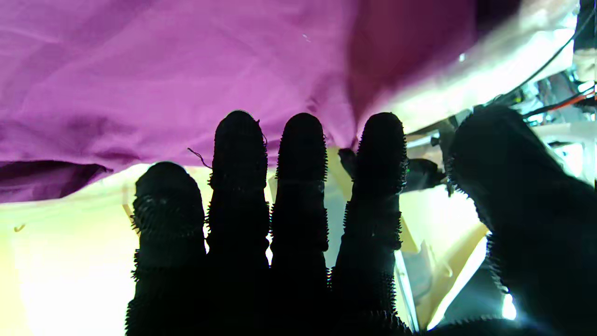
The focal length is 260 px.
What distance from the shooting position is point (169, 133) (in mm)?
245

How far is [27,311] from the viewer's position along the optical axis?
1.463 ft

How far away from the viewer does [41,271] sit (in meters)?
0.475

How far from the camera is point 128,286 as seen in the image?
1.810 feet

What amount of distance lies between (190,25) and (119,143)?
0.142 metres

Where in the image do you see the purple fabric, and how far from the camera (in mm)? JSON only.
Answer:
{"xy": [187, 75], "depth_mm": 175}

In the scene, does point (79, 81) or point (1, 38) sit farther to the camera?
point (79, 81)

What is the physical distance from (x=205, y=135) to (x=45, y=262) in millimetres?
483

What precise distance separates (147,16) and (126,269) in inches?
23.84

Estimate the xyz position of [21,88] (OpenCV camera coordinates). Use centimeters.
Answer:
(-14.8, -4.5, 13.5)

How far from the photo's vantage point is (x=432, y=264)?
5.612ft

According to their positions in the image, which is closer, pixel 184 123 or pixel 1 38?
pixel 1 38

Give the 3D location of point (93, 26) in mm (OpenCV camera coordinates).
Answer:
(-93, -67, 116)

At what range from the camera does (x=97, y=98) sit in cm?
16.4

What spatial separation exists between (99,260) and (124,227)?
3.09 inches

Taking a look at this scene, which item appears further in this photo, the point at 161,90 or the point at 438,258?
the point at 438,258

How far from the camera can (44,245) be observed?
1.602 feet

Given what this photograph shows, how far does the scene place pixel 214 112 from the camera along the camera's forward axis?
0.783ft
